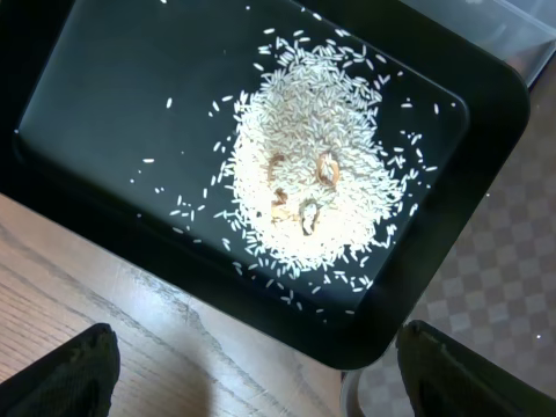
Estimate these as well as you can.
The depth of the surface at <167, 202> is 23.8 centimeters.
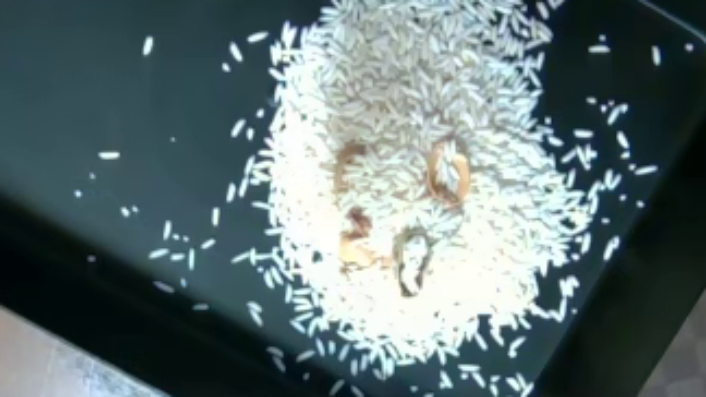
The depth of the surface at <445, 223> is 23.3 centimeters.
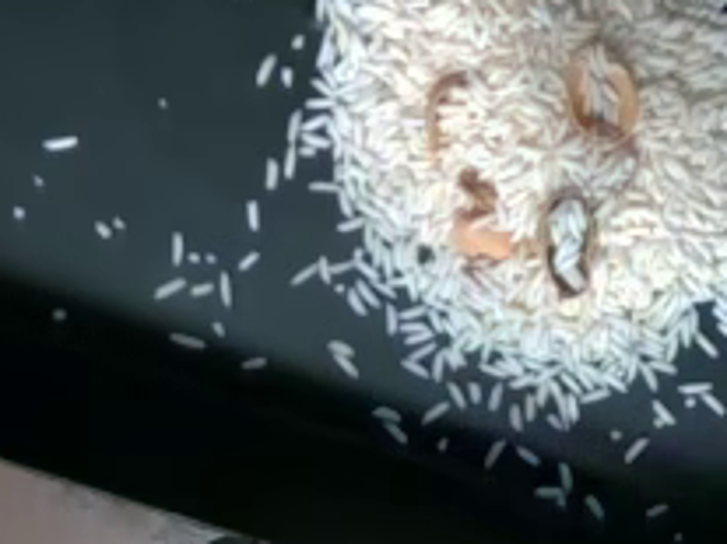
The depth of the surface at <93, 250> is 25.9 centimeters.
